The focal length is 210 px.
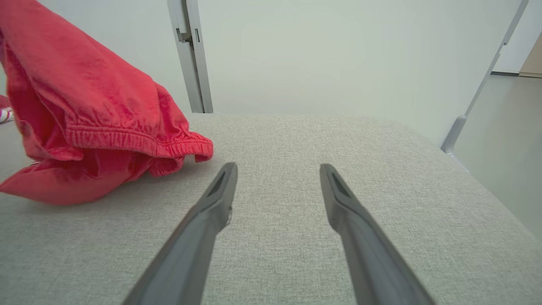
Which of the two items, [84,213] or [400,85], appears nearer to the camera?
[84,213]

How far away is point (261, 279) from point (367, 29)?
700 mm

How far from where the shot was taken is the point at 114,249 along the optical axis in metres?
0.184

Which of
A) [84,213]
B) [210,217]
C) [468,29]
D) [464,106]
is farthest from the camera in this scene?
[464,106]

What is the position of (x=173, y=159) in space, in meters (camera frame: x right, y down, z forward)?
(-0.112, 0.009, 0.240)

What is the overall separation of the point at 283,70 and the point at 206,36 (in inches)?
9.98

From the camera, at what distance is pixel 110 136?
17.5 centimetres

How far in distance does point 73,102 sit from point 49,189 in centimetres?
10.9

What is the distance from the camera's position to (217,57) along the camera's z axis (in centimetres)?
64.4

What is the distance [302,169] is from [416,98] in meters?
0.684

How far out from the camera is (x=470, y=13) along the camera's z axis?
1.888 feet

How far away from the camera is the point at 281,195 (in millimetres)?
238

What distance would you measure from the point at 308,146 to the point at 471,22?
2.340ft

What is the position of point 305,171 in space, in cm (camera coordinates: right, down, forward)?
(4.6, 2.6, 27.3)

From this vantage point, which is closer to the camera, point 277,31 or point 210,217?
point 210,217

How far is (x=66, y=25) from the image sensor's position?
0.163 meters

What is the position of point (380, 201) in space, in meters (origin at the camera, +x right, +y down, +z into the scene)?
(0.126, 0.057, 0.237)

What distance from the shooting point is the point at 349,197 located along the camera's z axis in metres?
0.082

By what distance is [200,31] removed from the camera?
604mm

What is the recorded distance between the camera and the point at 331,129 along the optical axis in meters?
0.385

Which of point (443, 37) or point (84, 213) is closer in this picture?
point (84, 213)

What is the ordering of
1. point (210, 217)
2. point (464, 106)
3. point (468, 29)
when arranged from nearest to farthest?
point (210, 217), point (468, 29), point (464, 106)

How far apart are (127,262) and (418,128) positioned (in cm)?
94.0
